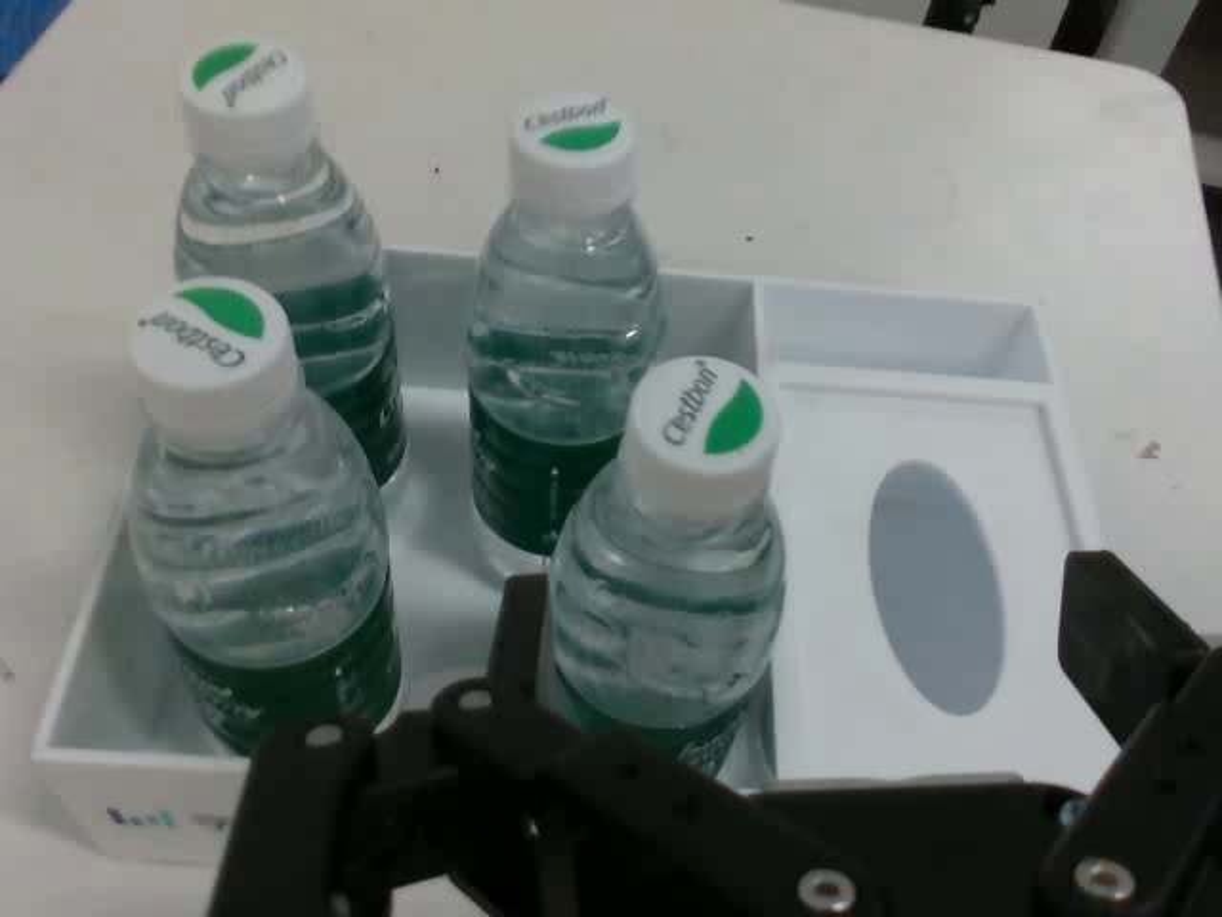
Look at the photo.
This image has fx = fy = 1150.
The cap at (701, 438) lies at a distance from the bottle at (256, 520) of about ten centimetres.
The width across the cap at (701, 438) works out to three centimetres.
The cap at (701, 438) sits twenty-three centimetres from the camera.
